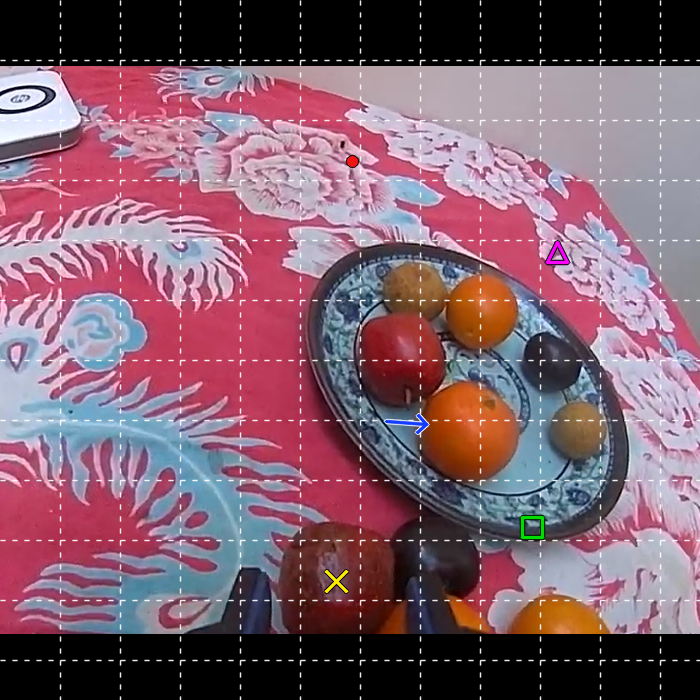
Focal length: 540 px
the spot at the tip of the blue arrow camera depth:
172 mm
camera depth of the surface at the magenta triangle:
342 mm
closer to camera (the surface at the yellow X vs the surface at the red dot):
the surface at the yellow X
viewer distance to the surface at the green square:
167 mm
